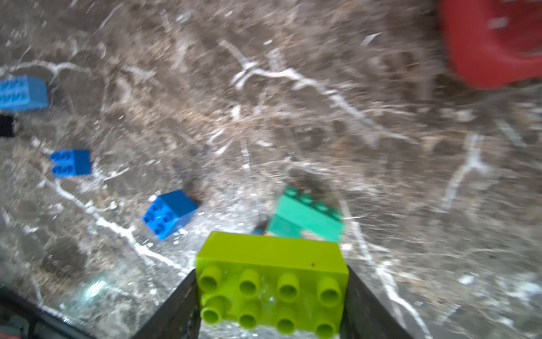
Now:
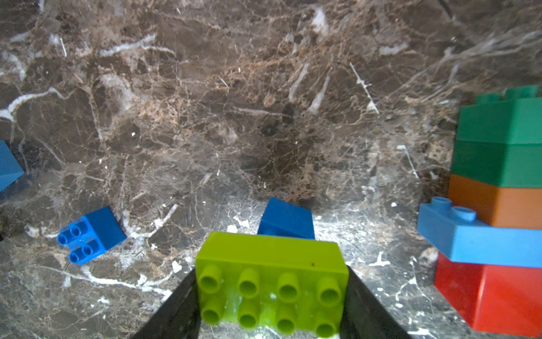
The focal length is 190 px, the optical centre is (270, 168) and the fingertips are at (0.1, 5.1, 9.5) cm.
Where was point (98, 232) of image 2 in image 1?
[76, 162]
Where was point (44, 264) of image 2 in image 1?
[33, 165]
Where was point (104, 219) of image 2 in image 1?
[82, 156]
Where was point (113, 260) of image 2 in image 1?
[77, 184]
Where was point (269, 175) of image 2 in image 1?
[184, 177]
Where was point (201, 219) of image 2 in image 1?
[139, 183]
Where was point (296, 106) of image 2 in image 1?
[210, 147]
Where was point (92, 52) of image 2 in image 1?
[118, 63]
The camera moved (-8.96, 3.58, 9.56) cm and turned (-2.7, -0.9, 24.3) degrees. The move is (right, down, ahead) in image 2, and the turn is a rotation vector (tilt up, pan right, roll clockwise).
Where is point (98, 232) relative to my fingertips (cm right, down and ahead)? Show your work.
In image 1: (76, 162)
Lens distortion: small
Without the rotation = (76, 162) rotated by (2.7, 0.9, -24.3) degrees = (96, 231)
Shift in x = 96 - 98 = -2 px, too small to triangulate
Depth ~ 15.1 cm
Right of the camera ~ -13.7 cm
Down from the camera ~ 4.7 cm
Offset = (right, down, depth) - fingertips = (-13.7, 4.7, 15.1) - (0.1, 5.1, 9.5) = (-13.8, -0.4, 5.6) cm
Is that point where the fingertips would close? no
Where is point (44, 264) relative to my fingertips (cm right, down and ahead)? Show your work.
In image 1: (33, 165)
Lens distortion: small
Without the rotation = (33, 165) rotated by (2.7, 0.9, -24.3) degrees = (60, 251)
Shift in x = 60 - 44 = 16 px
Pixels from centre = 60 - 270 = -210 px
Depth = (focal length * move right - pixels from centre * move ahead) / shift = (190 * (-8.96) - (-210) * 9.56) / 16 = (-1702.4 - (-2007.6)) / 16 = 305.2 / 16 = 19.1 cm
Right of the camera ~ -22.7 cm
Down from the camera ~ 9.1 cm
Offset = (right, down, depth) - fingertips = (-22.7, 9.1, 19.1) - (0.1, 5.1, 9.5) = (-22.8, 4.0, 9.6) cm
Is that point where the fingertips would close? no
